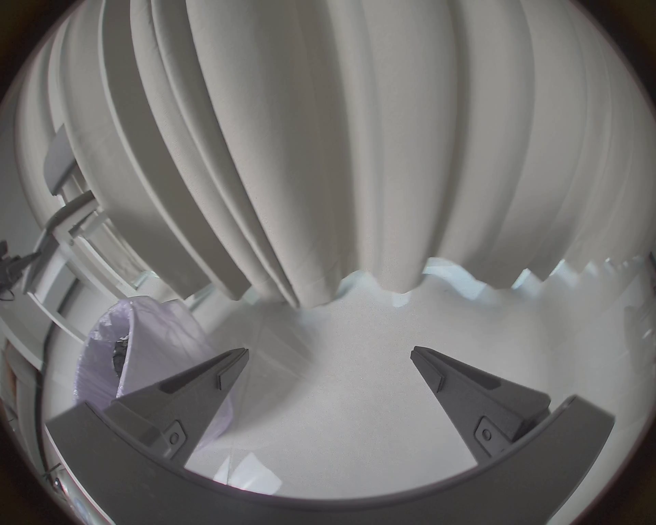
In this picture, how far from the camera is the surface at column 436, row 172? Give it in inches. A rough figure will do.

8 inches

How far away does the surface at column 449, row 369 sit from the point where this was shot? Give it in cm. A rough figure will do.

6 centimetres

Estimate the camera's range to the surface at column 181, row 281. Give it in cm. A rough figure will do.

42 centimetres

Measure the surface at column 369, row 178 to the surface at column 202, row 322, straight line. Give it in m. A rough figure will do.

0.55 metres

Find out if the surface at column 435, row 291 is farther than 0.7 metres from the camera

no

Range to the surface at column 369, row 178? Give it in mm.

242 millimetres

